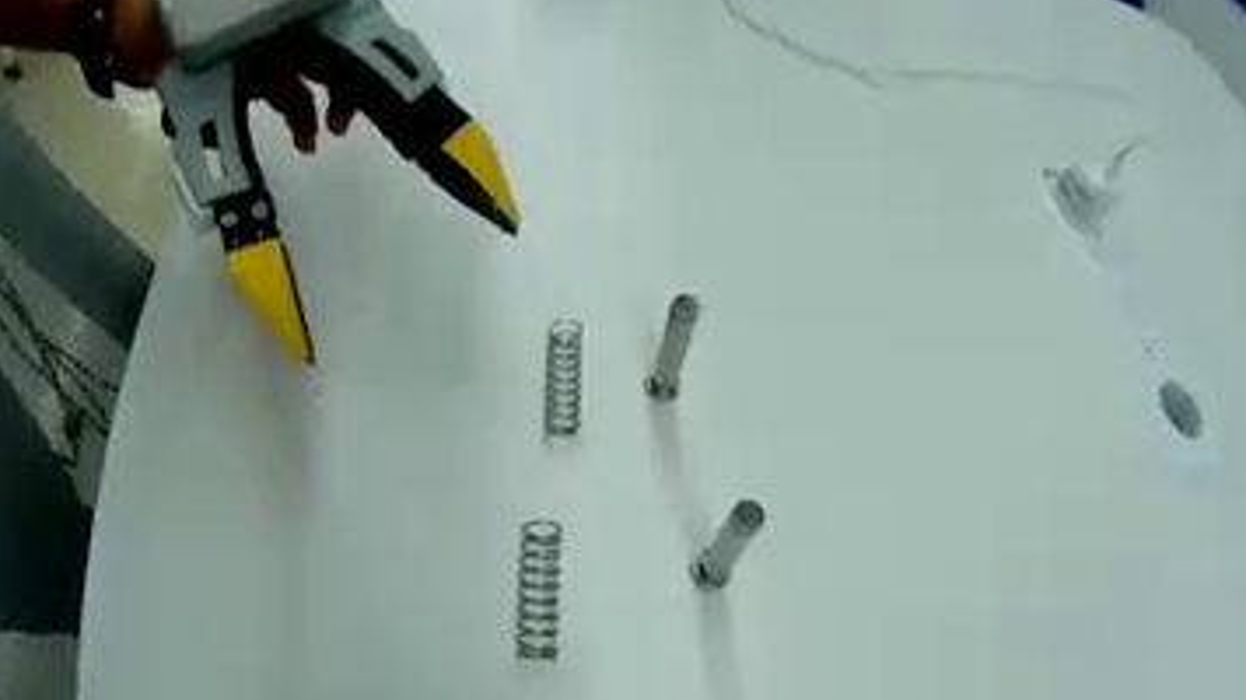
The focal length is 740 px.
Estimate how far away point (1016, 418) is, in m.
0.365
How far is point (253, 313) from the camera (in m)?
0.316
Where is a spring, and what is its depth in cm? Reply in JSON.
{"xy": [544, 533], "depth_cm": 28.6}
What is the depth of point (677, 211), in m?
0.396
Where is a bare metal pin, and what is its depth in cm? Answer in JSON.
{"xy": [684, 313], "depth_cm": 28.5}
